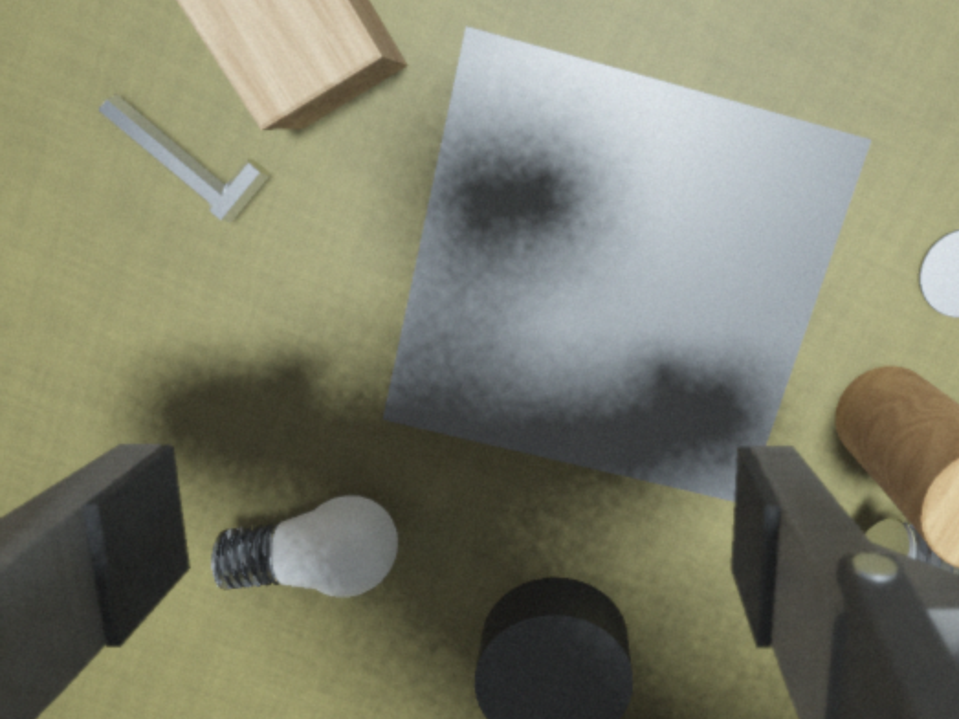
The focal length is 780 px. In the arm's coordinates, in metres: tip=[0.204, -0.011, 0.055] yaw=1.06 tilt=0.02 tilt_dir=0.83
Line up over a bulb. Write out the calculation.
Bulb: pixel (310, 551)
Spot straight below the gripper: (503, 350)
Offset right in the image ≈ -0.051 m
Offset up in the image ≈ -0.049 m
Image right, in the arm's axes = (cos(yaw), sin(yaw)) = (cos(1.06), sin(1.06)) = (0.489, 0.872)
Image up, in the arm's axes = (-sin(yaw), cos(yaw)) = (-0.872, 0.489)
Move = offset right × image right + offset up × image up = -0.051 × (0.489, 0.872) + (-0.049) × (-0.872, 0.489) = (0.018, -0.068) m
New position = tip + move = (0.204, -0.011) + (0.018, -0.068) = (0.222, -0.079) m
Distance to move = √(0.018² + (-0.068)²) = 0.070 m
Lined up to begin with (within 0.02 m)? 0.070 ≥ 0.02, so no
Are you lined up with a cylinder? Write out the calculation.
Cylinder: pixel (945, 466)
Spot straight below the gripper: (503, 350)
Offset right in the image ≈ 0.098 m
Offset up in the image ≈ -0.011 m
Image right, in the arm's axes = (cos(yaw), sin(yaw)) = (cos(1.06), sin(1.06)) = (0.489, 0.872)
Image up, in the arm's axes = (-sin(yaw), cos(yaw)) = (-0.872, 0.489)
Move = offset right × image right + offset up × image up = 0.098 × (0.489, 0.872) + (-0.011) × (-0.872, 0.489) = (0.058, 0.080) m
New position = tip + move = (0.204, -0.011) + (0.058, 0.080) = (0.262, 0.069) m
Distance to move = √(0.058² + 0.080²) = 0.099 m
Lined up (within 0.02 m)? 0.099 ≥ 0.02, so no
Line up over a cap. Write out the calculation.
Cap: pixel (554, 664)
Spot straight below the gripper: (503, 350)
Offset right in the image ≈ 0.013 m
Offset up in the image ≈ -0.090 m
Image right, in the arm's axes = (cos(yaw), sin(yaw)) = (cos(1.06), sin(1.06)) = (0.489, 0.872)
Image up, in the arm's axes = (-sin(yaw), cos(yaw)) = (-0.872, 0.489)
Move = offset right × image right + offset up × image up = 0.013 × (0.489, 0.872) + (-0.090) × (-0.872, 0.489) = (0.085, -0.033) m
New position = tip + move = (0.204, -0.011) + (0.085, -0.033) = (0.289, -0.044) m
Distance to move = √(0.085² + (-0.033)²) = 0.091 m
Lined up to begin with (within 0.02 m)? 0.091 ≥ 0.02, so no
